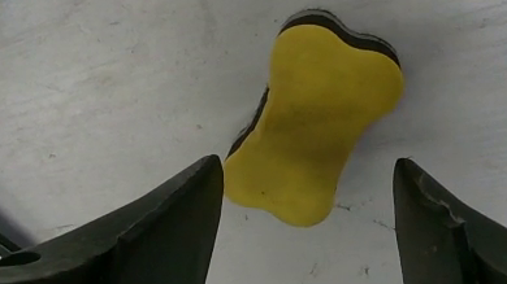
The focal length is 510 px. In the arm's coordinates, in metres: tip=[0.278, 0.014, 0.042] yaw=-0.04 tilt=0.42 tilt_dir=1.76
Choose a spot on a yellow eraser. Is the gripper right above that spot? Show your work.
Yellow eraser: at (315, 130)
Where the gripper would land: (313, 143)
Offset right in the image ≈ 0.000 m
Offset up in the image ≈ 0.005 m
Image right, in the arm's axes = (cos(yaw), sin(yaw)) = (cos(-0.04), sin(-0.04)) = (0.999, -0.040)
Image up, in the arm's axes = (-sin(yaw), cos(yaw)) = (0.040, 0.999)
Move = offset right · image right + offset up · image up = 0.000 · (0.999, -0.040) + 0.005 · (0.040, 0.999) = (0.000, 0.005) m
New position = tip + move = (0.278, 0.014) + (0.000, 0.005) = (0.278, 0.019) m
Length of the move = √(0.000² + 0.005²) = 0.005 m
Lined up (within 0.02 m)? 0.005 < 0.02, so yes
